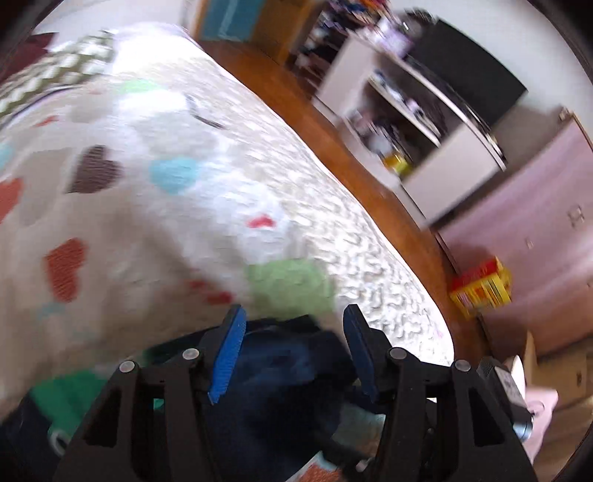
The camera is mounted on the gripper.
Prompt: From the camera, how far is pixel column 377, row 267, in m? Format: JSON
Response: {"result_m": 0.252}

Prompt: What's the camera depth reading for pixel column 155, row 189, in m? Format: JSON
Response: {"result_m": 0.188}

Prompt: Work out how far pixel column 445, row 302 is from pixel column 405, row 109. Answer in m. Format: JSON
Response: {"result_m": 1.085}

Prompt: How far back from the lens is pixel column 445, row 302, in m? Format: JSON
Response: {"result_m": 1.070}

Prompt: distance camera pixel column 416, row 314
Answer in m. Format: JSON
Response: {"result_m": 0.246}

Prompt: Please compute the straight-line distance between pixel column 155, row 189 and pixel column 266, row 372. Answer in m. Format: JSON
Response: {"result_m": 0.191}

Prompt: what's the real distance pixel column 192, row 153 to pixel column 377, row 267
Answer in m. Format: JSON
Response: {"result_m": 0.247}

Prompt: I need to know if pixel column 266, row 372 is closer than 0.09 m to the camera. Format: JSON
Response: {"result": false}

